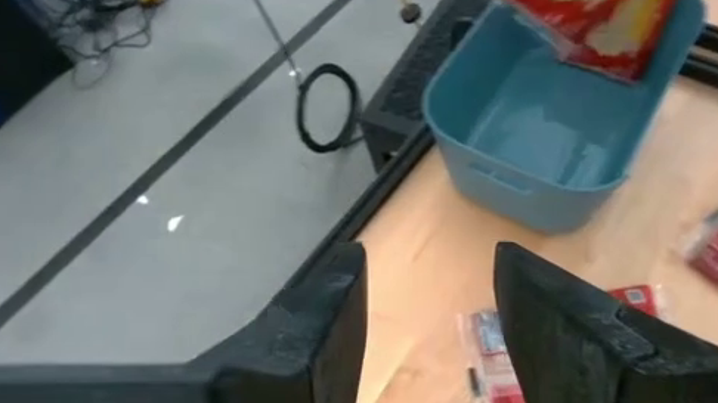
> Range to point [358, 138]? (Unit: m)
About 1.55 meters.
> Estimate how far from the lens point [33, 102] is. (Unit: m)
About 1.97 meters.
> Between point [562, 2] and point [129, 355], which is further from where the shot was taken?
Point [129, 355].
> Looking at this photo, what's the depth of point [324, 117]? (Unit: m)
About 1.59 meters.
> For this image, determine the depth of point [253, 142]. (Unit: m)
About 1.64 meters.
> Give me the depth of point [228, 155]. (Unit: m)
About 1.63 meters.
> What distance is there between point [562, 2] and point [324, 117]? (Unit: m)
About 1.28 meters.
